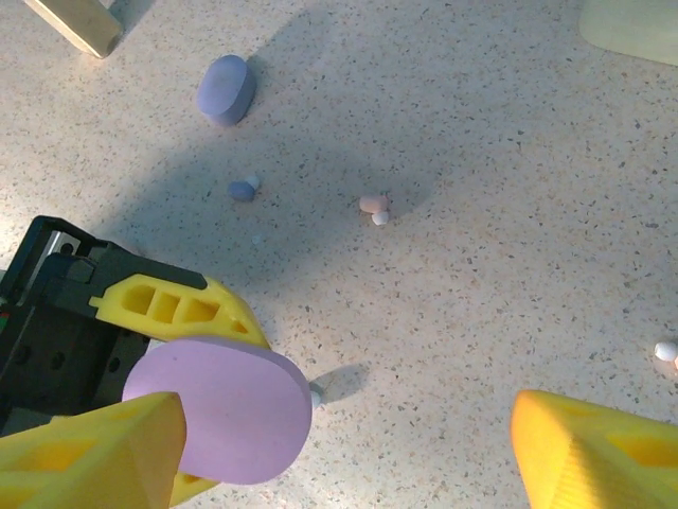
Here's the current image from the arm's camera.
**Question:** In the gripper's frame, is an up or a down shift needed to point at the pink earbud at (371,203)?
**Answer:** Down

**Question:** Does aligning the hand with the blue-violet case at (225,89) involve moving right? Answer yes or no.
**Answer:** No

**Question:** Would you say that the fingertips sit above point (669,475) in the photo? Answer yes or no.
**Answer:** Yes

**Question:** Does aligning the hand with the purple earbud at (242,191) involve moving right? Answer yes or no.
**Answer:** No

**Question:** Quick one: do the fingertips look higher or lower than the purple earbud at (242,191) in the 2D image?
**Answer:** Lower

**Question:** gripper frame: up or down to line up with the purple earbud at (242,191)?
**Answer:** Down

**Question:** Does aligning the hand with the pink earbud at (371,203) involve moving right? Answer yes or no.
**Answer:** Yes

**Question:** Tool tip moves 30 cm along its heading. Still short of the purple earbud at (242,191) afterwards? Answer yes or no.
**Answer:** No

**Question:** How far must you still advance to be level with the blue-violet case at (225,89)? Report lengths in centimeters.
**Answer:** 30.7 cm

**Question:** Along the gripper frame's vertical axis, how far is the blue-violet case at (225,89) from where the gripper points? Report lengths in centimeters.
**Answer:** Up: 4.6 cm

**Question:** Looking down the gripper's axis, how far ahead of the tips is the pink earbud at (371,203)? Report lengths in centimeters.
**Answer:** 22.7 cm

